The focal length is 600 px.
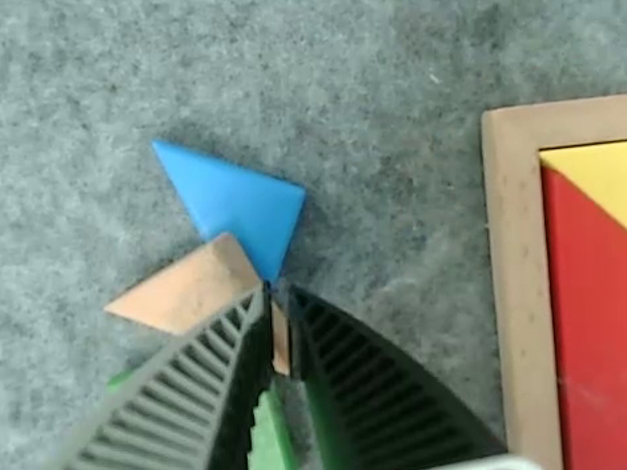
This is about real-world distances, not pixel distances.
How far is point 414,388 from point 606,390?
6.5cm

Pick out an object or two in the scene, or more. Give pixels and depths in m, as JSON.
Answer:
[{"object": "light blue triangle", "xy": [234, 200], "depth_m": 0.131}]

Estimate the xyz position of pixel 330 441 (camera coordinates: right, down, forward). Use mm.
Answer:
(3, 32, 94)

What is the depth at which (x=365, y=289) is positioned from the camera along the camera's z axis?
142mm

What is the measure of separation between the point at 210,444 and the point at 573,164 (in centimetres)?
9.5

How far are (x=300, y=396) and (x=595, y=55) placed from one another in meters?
0.10

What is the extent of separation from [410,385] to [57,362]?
0.294ft

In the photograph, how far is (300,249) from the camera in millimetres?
141

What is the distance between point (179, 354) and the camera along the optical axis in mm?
102

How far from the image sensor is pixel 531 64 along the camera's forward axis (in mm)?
137

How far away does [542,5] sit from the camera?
0.444 feet

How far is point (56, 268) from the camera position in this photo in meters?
0.14

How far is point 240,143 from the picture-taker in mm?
138

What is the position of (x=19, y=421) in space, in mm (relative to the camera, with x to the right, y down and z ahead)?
(-69, 44, 146)

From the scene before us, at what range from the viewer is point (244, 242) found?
13.2cm
